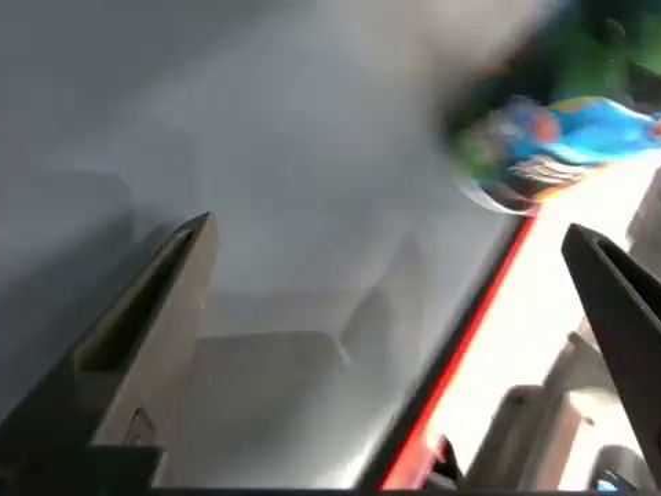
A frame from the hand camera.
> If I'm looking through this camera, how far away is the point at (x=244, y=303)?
15.5 cm
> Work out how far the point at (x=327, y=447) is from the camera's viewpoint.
14.9 cm
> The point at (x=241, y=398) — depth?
14.5 cm
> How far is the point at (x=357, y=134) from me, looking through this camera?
19.4 cm
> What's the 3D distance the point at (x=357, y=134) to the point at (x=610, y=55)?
9.7 cm
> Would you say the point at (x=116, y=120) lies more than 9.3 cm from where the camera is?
yes
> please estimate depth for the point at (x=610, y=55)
13.5 cm
